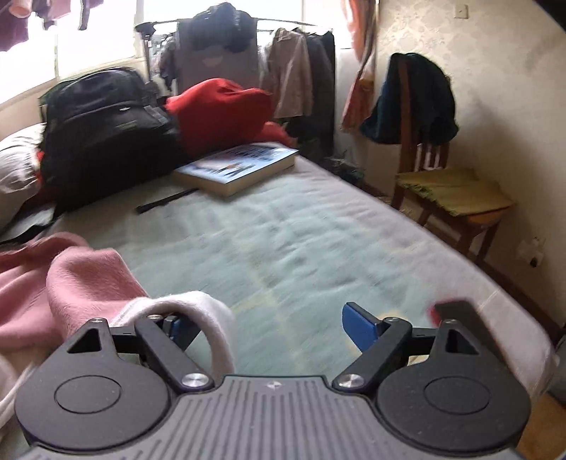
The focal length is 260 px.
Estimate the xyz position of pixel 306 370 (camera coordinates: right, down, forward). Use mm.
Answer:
(29, 110, 209)

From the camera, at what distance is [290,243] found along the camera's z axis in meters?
0.366

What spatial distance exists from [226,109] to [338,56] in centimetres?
150.6

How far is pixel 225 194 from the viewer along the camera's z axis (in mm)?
496

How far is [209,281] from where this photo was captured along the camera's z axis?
0.300 metres

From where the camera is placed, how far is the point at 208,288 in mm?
290

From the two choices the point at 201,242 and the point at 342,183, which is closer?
the point at 201,242

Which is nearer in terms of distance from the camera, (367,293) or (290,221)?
(367,293)

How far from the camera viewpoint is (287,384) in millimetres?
56

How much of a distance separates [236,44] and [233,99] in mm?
1063

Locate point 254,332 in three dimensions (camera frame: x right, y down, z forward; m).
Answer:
(-0.019, 0.086, 0.244)

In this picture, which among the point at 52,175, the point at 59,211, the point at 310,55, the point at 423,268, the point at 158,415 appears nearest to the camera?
the point at 158,415

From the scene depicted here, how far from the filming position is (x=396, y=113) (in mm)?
824

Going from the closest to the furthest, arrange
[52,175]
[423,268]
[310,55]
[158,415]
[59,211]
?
1. [158,415]
2. [423,268]
3. [52,175]
4. [59,211]
5. [310,55]

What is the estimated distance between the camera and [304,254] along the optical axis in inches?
13.68

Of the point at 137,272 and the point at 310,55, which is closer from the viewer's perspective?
the point at 137,272

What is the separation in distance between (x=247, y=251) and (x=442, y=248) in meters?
0.316

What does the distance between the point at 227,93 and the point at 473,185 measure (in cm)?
102.0

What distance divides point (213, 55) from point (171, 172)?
127.0 centimetres

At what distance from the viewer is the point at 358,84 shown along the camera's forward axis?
1.505m

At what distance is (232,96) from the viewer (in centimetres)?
69.9

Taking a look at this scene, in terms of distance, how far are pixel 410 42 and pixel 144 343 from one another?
5.566 feet

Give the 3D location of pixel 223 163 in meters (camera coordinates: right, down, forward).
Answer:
(-0.120, -0.189, 0.593)
